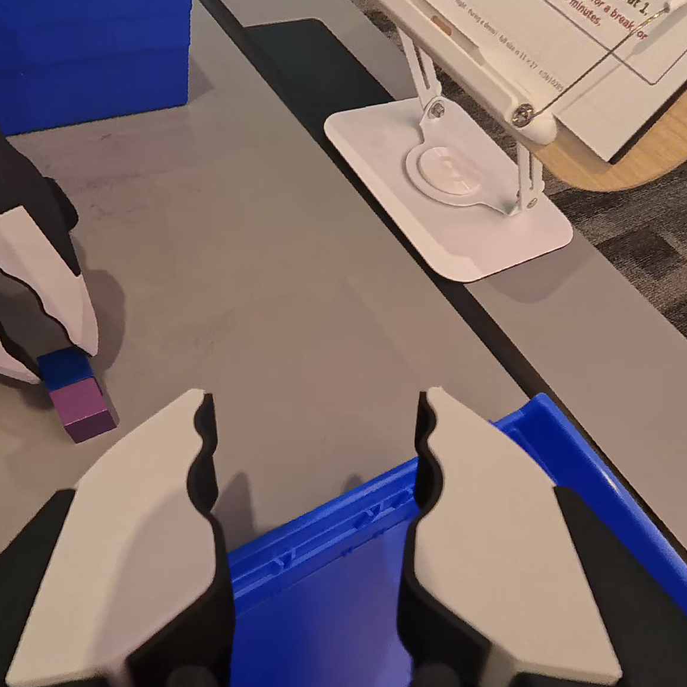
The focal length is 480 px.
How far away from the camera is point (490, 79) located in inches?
12.17

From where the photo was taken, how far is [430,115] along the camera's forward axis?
1.702ft

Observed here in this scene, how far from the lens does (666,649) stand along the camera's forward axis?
60mm

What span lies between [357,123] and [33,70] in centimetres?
27.5

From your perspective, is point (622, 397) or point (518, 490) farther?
point (622, 397)

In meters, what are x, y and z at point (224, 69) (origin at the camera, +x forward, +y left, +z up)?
(0.522, 0.122, 0.266)

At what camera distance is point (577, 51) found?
0.293 meters

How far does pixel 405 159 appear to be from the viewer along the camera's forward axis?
19.39 inches

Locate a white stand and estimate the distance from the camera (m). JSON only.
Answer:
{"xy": [448, 209], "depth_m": 0.463}

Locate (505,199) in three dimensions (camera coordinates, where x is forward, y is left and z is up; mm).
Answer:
(483, -149, 128)

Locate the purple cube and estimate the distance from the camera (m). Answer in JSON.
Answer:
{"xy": [84, 410], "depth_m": 0.263}

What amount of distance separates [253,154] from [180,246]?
0.130 meters

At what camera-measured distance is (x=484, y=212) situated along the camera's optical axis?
1.547ft

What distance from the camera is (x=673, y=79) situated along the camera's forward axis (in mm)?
267

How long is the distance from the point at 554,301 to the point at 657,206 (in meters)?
1.848

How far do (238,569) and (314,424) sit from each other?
147 mm

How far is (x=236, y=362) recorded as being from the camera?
0.329m

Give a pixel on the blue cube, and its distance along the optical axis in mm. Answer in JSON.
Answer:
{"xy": [63, 364], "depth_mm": 276}
